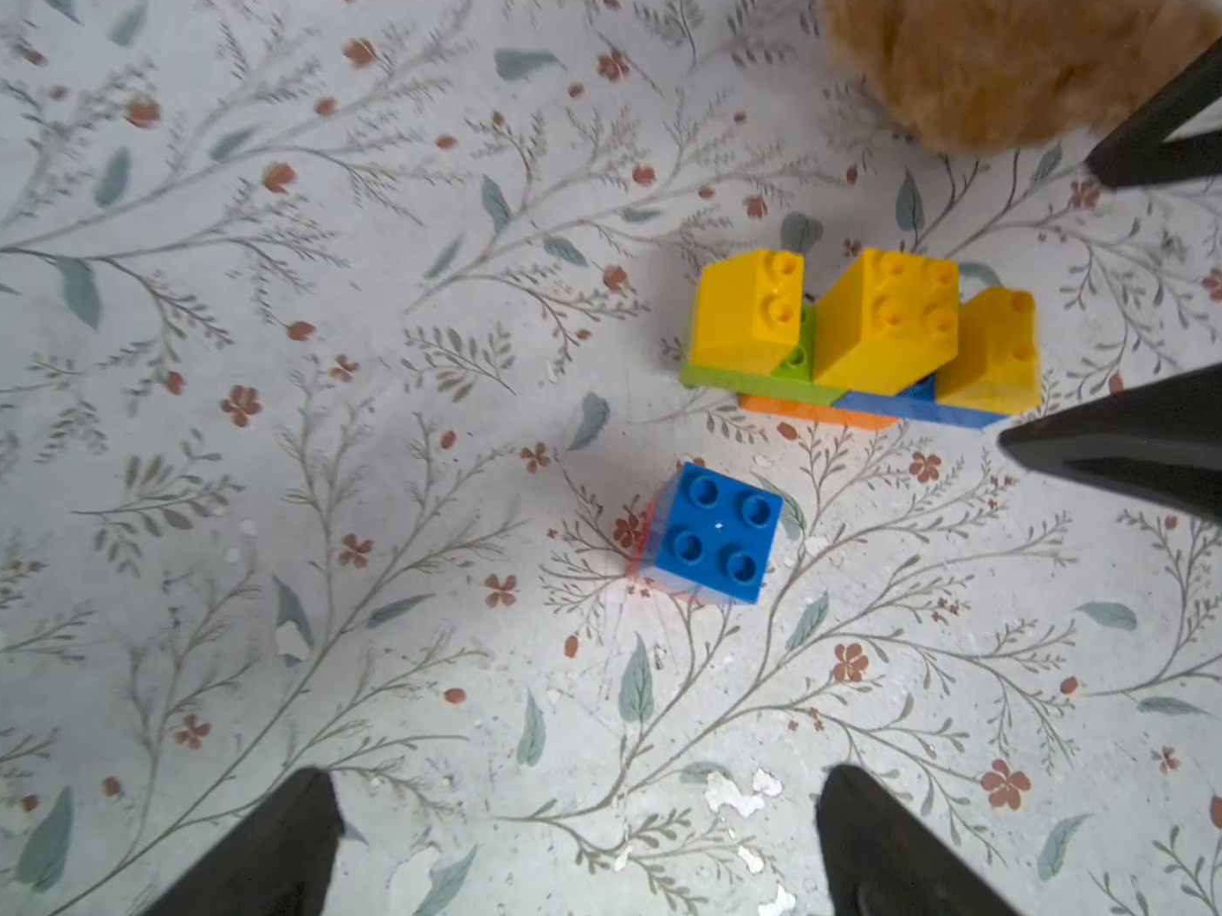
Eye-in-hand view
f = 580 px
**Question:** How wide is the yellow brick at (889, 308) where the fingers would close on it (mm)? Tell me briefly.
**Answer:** Width-wise, the yellow brick at (889, 308) comes in at 43mm.

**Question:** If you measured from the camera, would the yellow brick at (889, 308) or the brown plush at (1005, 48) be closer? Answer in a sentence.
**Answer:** In the depth comparison of the yellow brick at (889, 308) and the brown plush at (1005, 48), the closer one is the yellow brick.

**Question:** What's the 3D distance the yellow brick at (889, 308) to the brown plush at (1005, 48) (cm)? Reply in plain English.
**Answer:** Straight-line distance, the yellow brick at (889, 308) to the brown plush at (1005, 48): 12.3cm.

